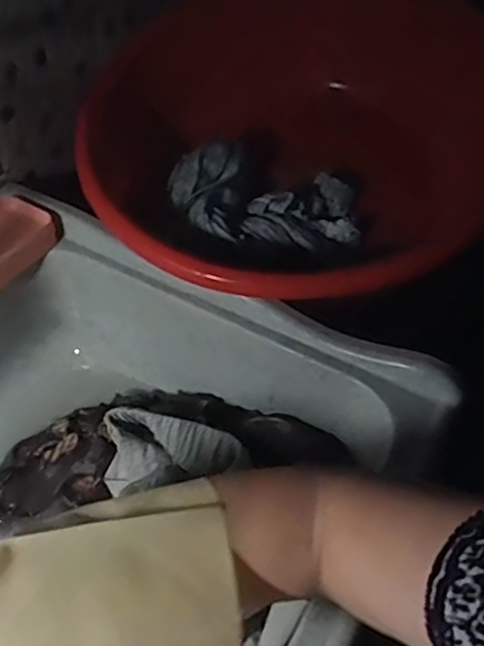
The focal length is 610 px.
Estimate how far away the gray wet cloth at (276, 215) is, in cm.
78.9
